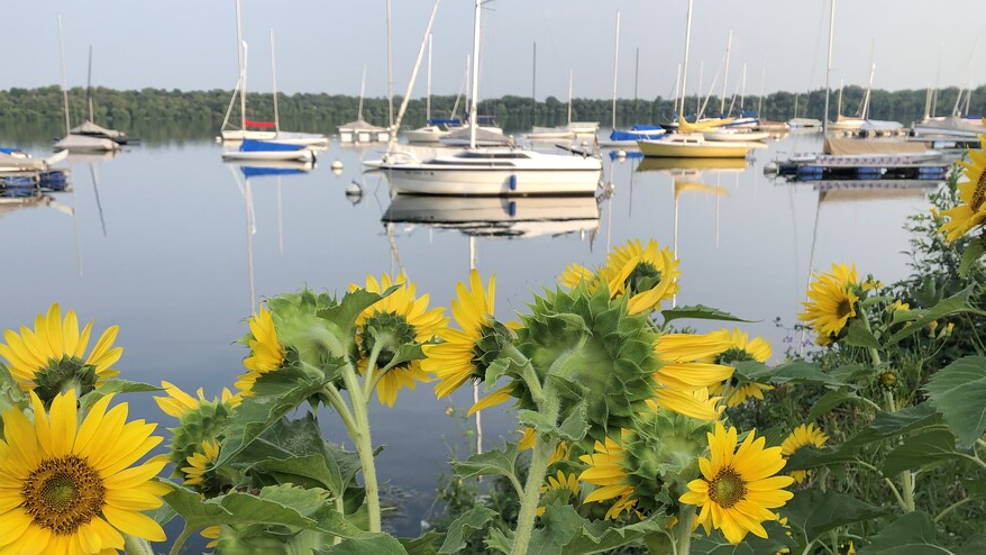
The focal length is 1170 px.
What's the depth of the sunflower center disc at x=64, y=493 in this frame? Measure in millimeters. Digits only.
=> 599
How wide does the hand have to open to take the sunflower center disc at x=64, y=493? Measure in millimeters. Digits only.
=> 40
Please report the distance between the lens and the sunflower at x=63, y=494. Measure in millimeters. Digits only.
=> 599
